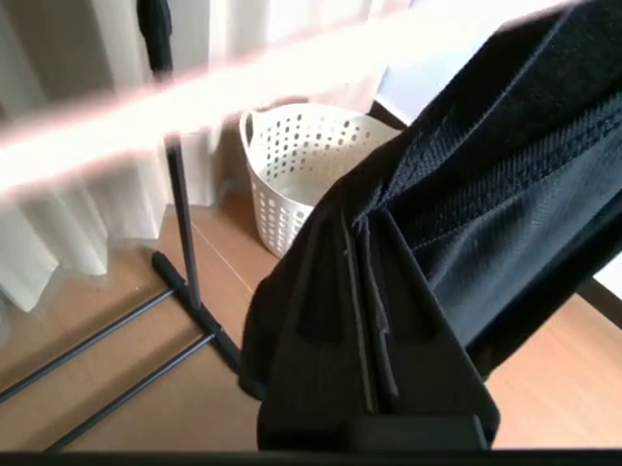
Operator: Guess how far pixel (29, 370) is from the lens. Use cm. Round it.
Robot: It's 95 cm away.
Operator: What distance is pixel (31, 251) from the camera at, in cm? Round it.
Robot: It's about 96 cm away.
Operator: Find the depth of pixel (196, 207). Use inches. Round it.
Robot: 50 in.
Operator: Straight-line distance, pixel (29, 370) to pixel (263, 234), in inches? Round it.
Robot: approx 25 in
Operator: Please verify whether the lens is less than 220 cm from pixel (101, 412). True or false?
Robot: true
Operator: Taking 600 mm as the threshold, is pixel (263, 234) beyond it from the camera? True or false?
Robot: true
